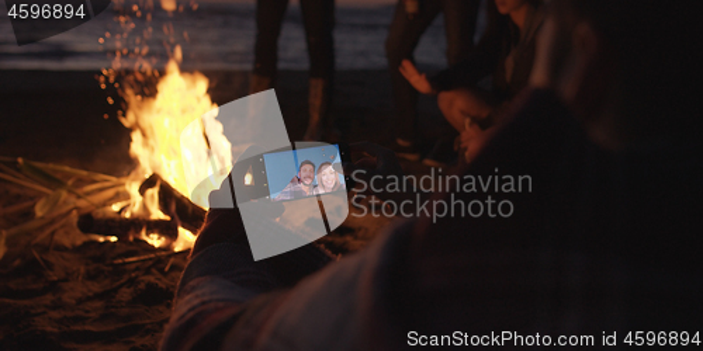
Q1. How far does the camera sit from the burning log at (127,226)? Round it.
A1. Roughly 262 cm from the viewpoint.

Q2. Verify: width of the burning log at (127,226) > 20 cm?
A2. No.

